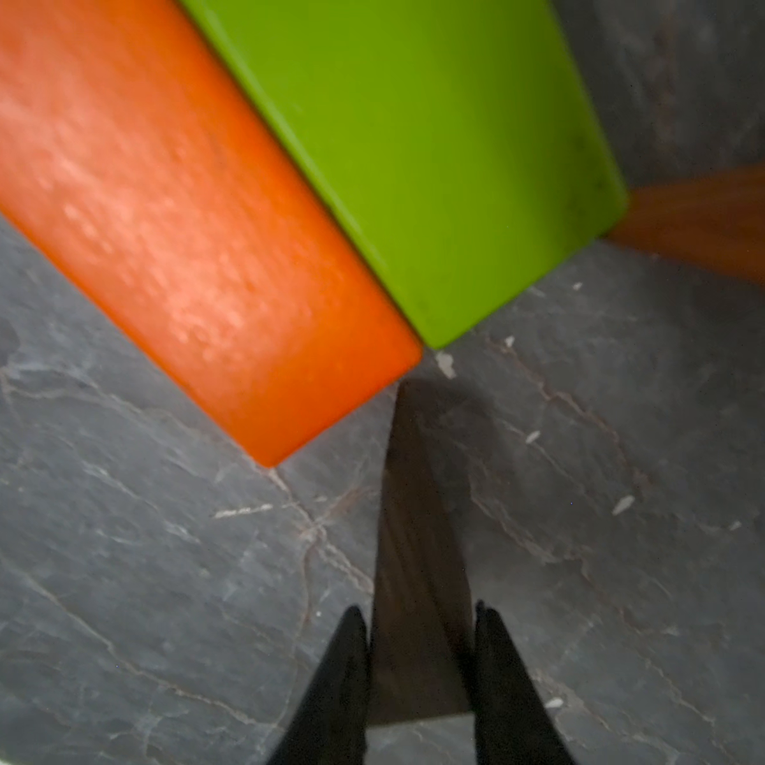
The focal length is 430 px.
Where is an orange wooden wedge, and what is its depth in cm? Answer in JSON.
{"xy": [75, 102], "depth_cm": 4.4}
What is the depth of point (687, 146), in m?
0.073
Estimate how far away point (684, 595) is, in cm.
12.3
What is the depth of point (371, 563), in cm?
11.0
